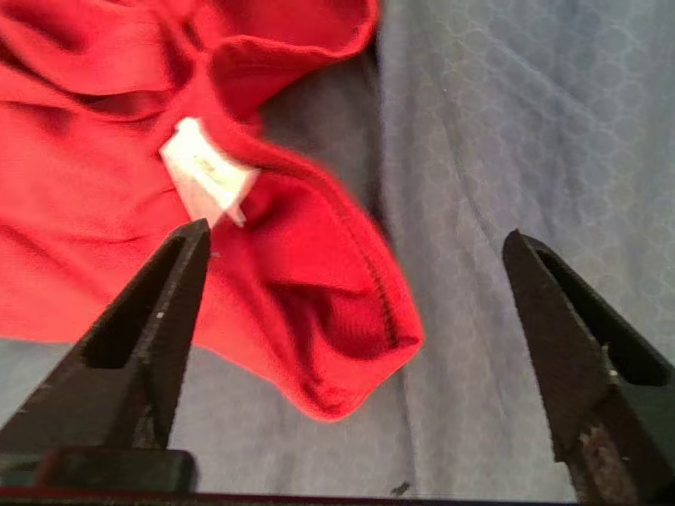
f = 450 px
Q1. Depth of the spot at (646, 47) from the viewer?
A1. approximately 12.8 cm

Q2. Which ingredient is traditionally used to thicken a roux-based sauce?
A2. Flour, cooked with fat.

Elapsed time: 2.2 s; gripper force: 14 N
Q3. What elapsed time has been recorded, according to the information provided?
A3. The recorded elapsed time is 2.2 s.

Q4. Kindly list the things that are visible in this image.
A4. Red fabric, white tag, grey cloth, gripper fingers.

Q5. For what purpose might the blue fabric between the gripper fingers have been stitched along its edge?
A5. The fabric is red, not blue.

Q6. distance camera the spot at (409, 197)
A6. approximately 15.5 cm

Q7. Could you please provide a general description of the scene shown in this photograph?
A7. A piece of bright red fabric with a stitched edge and a small white tag lies loosely folded on a grey cloth surface. The cloth has a faint honeycomb pattern in places. Two dark gripper fingers extend into view from the lower left and lower right.

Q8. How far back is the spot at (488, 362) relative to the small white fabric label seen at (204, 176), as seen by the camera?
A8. approximately 2.5 cm

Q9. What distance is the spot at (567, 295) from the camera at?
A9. approximately 9.1 cm

